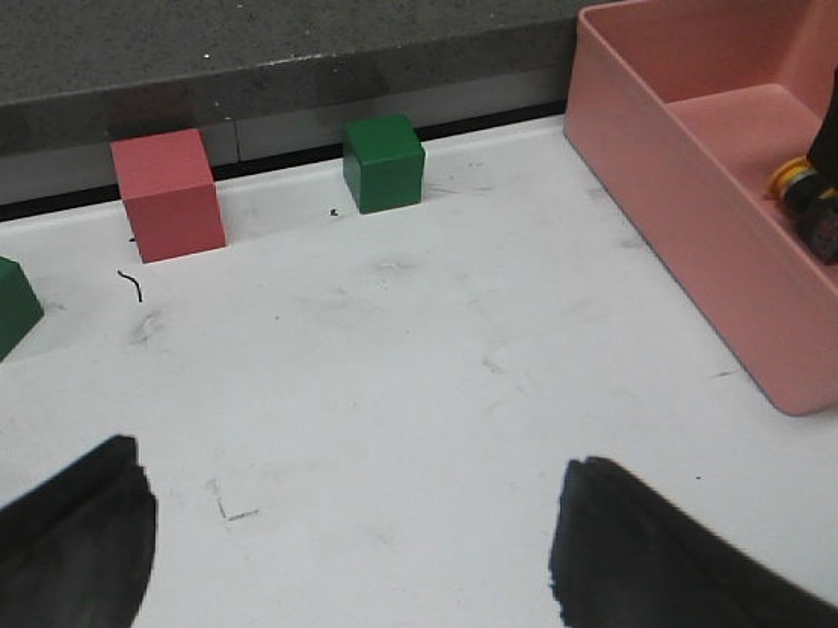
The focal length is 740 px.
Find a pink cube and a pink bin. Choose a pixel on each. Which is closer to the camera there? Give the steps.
Pink cube: pixel (165, 177), depth: about 48.0 cm
Pink bin: pixel (698, 94), depth: about 63.7 cm
Depths: 48.0 < 63.7
Closer to the camera: pink cube
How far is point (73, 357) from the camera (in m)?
0.463
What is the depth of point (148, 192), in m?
0.472
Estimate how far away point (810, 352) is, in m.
0.409
